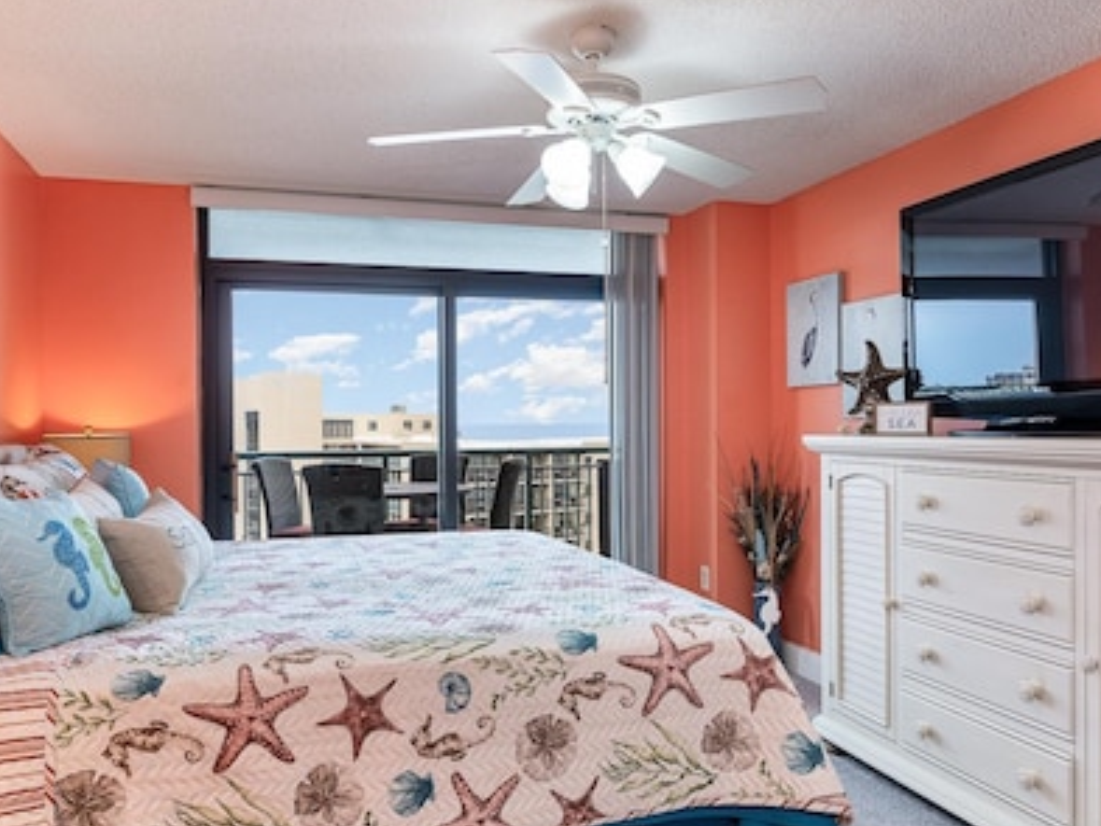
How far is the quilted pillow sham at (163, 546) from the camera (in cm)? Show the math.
Edge pixels: (121, 517), (168, 615)
Actual size ~ 26.8 cm
Apparent size = sqrt((168 - 121)**2 + (615 - 517)**2) = 109 px
Focal length ~ 860 px
Distance = focal length * actual size / apparent size = 860 * 26.8 / 109 = 211.4 cm
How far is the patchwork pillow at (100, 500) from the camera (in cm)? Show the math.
Edge pixels: (79, 479), (121, 518)
Actual size ~ 17.2 cm
Apparent size = sqrt((121 - 79)**2 + (518 - 479)**2) = 57 px
Distance = focal length * actual size / apparent size = 860 * 17.2 / 57 = 259.5 cm
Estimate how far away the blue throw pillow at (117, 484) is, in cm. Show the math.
Edge pixels: (101, 458), (144, 510)
Actual size ~ 22.8 cm
Apparent size = sqrt((144 - 101)**2 + (510 - 458)**2) = 67 px
Distance = focal length * actual size / apparent size = 860 * 22.8 / 67 = 292.7 cm
